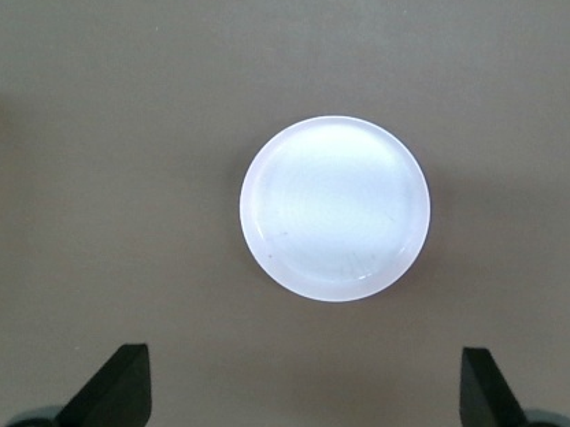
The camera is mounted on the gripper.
The straight-line distance between the gripper tips and the white plate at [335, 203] is 15 in.
